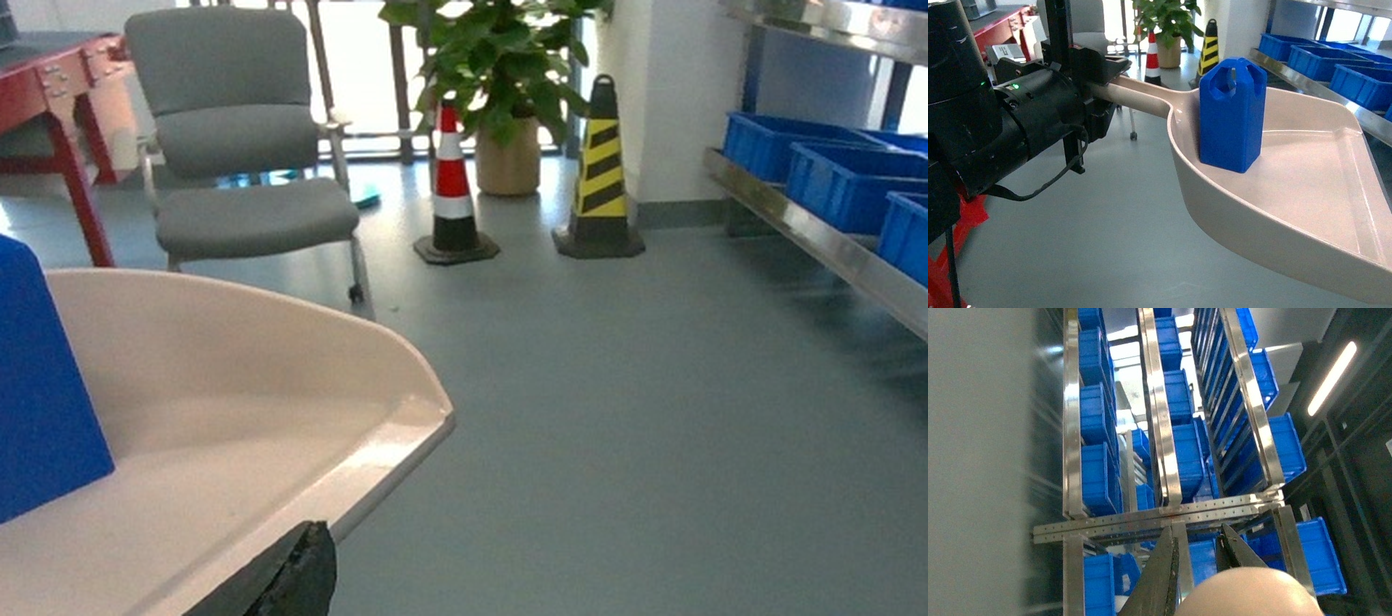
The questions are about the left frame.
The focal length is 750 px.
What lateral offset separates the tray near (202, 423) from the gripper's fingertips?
Best guess: 5.9 inches to the left.

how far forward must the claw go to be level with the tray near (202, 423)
The tray near (202, 423) is 6.2 inches ahead.

